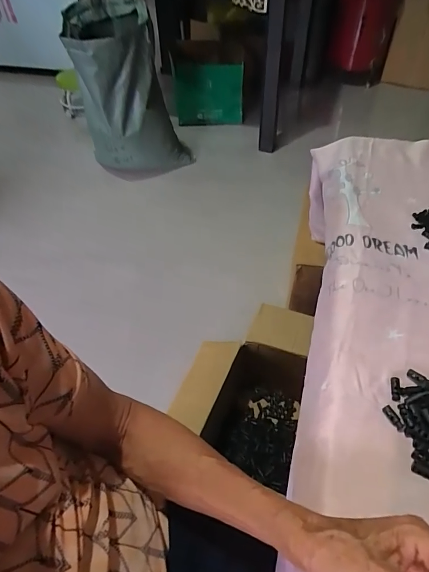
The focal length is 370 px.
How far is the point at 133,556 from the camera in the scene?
33.8 centimetres

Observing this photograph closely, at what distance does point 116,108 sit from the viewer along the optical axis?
1315 millimetres

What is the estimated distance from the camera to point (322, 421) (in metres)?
0.372

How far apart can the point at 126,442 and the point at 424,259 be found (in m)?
0.474

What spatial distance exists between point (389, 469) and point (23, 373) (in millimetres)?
331

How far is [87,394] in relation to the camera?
13.60 inches

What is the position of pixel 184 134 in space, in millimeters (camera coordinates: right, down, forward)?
(-157, -804, 1987)

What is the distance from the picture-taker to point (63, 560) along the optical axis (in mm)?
276

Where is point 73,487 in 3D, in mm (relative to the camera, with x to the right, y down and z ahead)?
(-127, 182, 329)

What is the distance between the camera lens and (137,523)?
0.364 m

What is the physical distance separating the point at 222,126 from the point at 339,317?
1.703 metres

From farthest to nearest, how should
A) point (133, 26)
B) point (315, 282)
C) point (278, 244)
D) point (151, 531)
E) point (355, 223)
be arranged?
point (278, 244) > point (133, 26) > point (315, 282) > point (355, 223) > point (151, 531)

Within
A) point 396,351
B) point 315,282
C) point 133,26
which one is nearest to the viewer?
point 396,351

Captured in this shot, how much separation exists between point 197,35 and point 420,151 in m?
1.404

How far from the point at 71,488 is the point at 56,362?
0.116m

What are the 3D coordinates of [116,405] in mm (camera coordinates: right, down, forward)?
(-103, 127, 388)

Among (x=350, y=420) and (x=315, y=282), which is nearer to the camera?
(x=350, y=420)

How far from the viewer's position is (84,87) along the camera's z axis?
1305 millimetres

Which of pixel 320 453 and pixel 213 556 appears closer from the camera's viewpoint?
pixel 320 453

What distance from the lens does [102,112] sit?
1.303 metres

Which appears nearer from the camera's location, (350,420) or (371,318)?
(350,420)

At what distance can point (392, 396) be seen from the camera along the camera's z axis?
0.379 metres

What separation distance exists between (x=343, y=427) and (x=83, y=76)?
4.431ft
